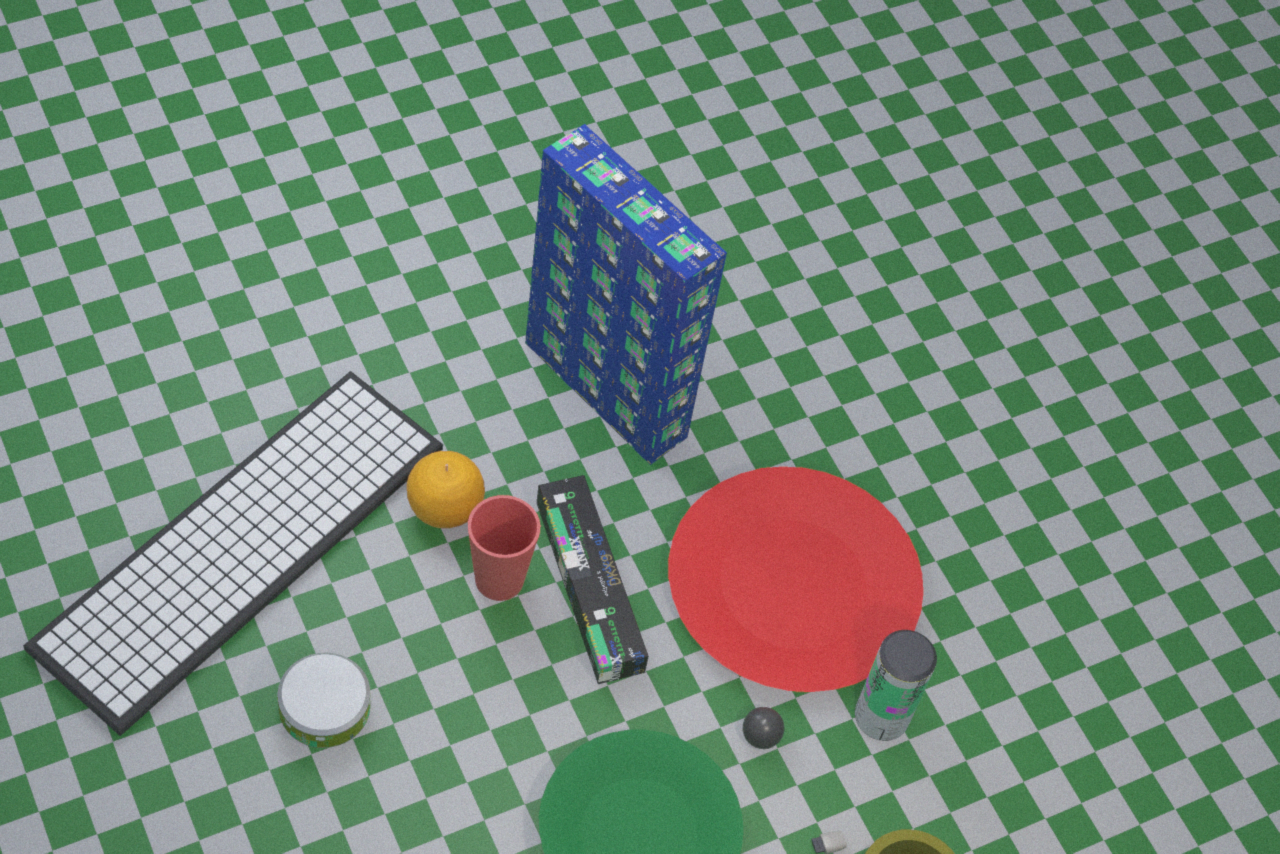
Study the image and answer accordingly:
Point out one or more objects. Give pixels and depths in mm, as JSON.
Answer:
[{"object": "ball", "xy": [763, 728], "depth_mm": 2037}, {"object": "cup", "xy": [502, 536], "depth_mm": 2118}]

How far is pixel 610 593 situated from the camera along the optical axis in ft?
6.89

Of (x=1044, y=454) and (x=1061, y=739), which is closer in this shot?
(x=1061, y=739)

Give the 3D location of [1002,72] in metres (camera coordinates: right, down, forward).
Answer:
(0.429, -0.419, 2.579)

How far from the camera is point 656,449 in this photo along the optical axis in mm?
2210

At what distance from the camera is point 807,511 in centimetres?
220.8

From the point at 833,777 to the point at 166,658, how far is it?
0.64m

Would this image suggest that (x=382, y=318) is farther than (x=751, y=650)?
Yes

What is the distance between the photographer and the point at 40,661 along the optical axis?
203.1 cm

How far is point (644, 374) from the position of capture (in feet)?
6.98

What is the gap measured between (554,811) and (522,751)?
7.5 centimetres

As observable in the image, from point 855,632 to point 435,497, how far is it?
0.43m

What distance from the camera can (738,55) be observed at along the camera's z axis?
8.376ft

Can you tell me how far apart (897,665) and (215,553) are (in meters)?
0.66

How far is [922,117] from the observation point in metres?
2.53

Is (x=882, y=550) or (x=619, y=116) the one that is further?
(x=619, y=116)

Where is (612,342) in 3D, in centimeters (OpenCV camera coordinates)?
(-2.7, -8.3, 214.3)

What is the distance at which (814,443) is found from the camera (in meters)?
2.26
